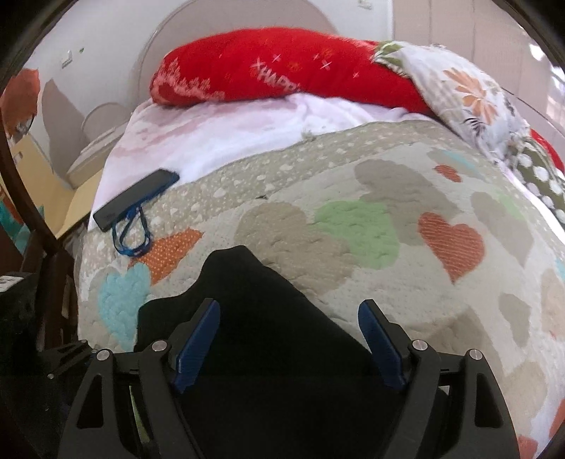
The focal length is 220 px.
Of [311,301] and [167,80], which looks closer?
[311,301]

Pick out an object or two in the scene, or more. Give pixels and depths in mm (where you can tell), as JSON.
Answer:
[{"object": "phone", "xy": [136, 199], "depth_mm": 269}, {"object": "floral pillow", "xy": [469, 92]}, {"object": "pants", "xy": [261, 311], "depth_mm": 127}, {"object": "red pillow", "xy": [275, 67], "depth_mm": 435}]

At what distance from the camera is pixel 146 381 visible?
0.163 ft

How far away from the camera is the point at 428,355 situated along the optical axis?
62mm

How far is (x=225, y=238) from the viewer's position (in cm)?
21.8

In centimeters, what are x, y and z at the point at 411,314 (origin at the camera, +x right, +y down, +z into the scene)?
(10.2, 5.8, 15.2)

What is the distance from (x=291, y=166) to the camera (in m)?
0.288

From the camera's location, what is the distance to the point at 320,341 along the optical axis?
113 mm

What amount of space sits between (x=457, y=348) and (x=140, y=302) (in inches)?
11.55

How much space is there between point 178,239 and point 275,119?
0.355 metres

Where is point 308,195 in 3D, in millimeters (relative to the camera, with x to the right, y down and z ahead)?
(23, -55, 248)

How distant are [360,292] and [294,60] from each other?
0.570 m

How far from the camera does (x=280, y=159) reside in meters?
0.301

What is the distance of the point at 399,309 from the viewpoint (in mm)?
157

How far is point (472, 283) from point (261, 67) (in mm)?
637

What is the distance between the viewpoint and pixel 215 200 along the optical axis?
259 mm

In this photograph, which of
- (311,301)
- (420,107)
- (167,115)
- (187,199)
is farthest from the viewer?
(167,115)
